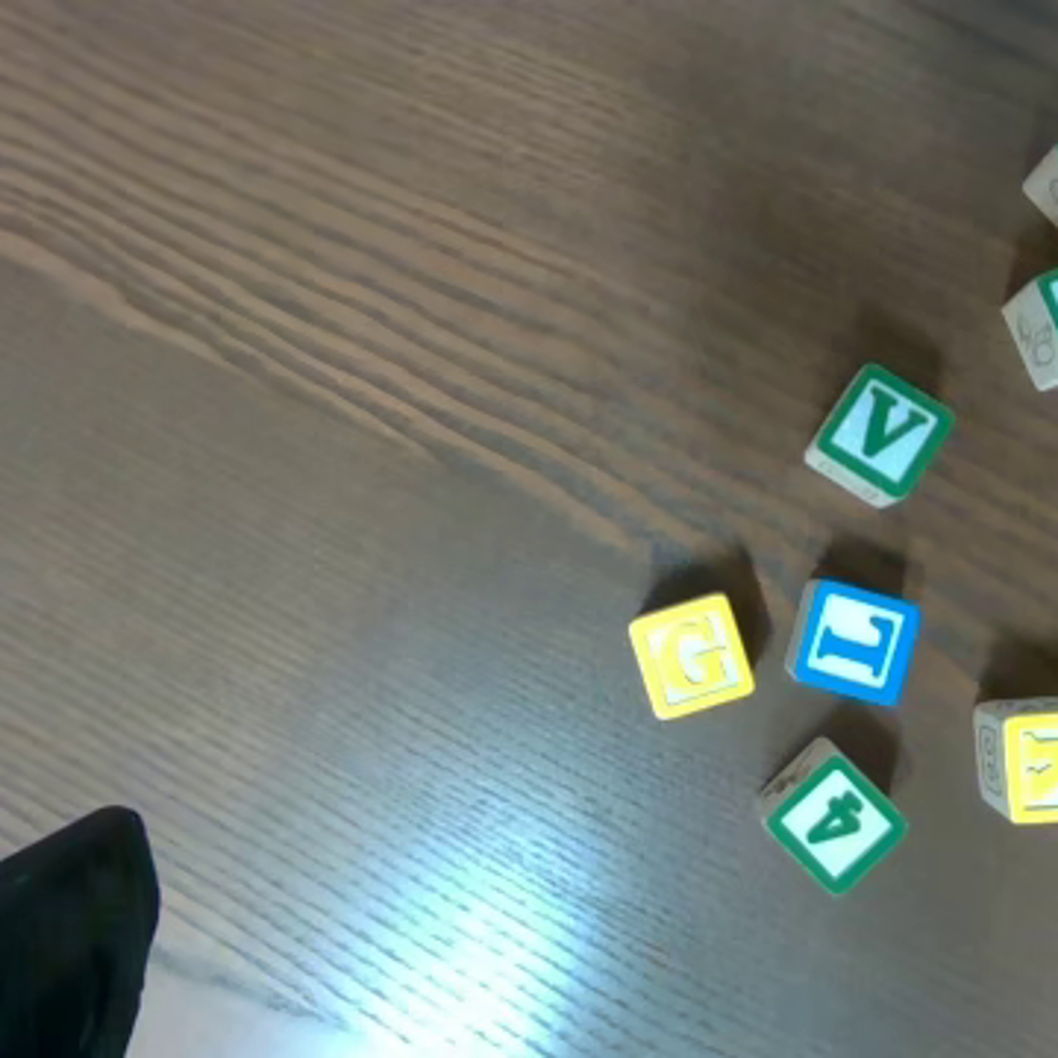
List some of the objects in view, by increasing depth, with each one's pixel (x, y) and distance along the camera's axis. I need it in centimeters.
1. blue letter block: [850, 642], 27.1 cm
2. green letter block: [883, 433], 27.4 cm
3. yellow letter block: [692, 656], 27.6 cm

